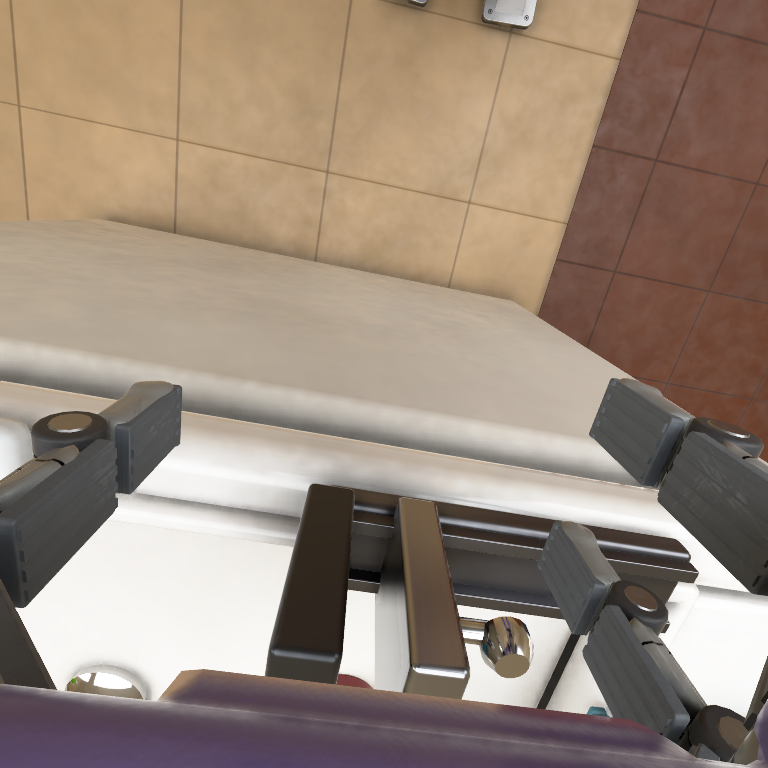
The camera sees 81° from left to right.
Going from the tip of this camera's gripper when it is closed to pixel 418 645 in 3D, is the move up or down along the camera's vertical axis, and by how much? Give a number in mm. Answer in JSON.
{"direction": "down", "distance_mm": 64}

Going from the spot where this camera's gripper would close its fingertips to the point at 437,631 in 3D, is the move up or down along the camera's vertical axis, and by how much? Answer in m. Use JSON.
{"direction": "down", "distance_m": 0.063}

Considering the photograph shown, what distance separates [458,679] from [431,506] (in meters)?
0.09

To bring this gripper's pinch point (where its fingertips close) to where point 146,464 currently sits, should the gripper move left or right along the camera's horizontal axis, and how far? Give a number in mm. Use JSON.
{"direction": "left", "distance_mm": 65}

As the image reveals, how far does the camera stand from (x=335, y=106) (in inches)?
36.46

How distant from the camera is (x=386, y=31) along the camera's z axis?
0.88 metres

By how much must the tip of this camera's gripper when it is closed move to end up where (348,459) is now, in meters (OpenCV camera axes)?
(-0.019, 0.021, 0.101)

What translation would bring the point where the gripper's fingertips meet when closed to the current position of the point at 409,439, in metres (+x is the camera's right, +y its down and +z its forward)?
(0.019, 0.019, 0.172)

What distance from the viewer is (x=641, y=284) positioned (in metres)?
1.06

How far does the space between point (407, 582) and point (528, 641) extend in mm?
59

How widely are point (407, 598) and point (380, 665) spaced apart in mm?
49

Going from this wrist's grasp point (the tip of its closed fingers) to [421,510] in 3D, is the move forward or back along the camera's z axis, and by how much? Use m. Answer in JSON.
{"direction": "forward", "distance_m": 0.067}

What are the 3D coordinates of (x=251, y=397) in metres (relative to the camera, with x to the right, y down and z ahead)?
(-0.092, 0.009, 0.309)

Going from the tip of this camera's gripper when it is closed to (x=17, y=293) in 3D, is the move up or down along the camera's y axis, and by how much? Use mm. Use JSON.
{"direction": "up", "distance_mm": 101}

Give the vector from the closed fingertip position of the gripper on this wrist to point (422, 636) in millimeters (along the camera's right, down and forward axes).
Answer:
(13, 63, 2)

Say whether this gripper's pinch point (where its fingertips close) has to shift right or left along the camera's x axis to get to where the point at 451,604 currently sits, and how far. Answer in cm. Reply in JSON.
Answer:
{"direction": "right", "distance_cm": 2.5}

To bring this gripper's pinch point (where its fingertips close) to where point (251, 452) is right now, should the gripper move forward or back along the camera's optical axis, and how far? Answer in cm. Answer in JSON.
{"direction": "forward", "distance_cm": 9.3}

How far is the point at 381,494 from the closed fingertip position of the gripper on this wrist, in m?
0.10

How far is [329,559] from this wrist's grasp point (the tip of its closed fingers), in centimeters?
5.8

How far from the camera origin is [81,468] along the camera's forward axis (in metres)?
0.09
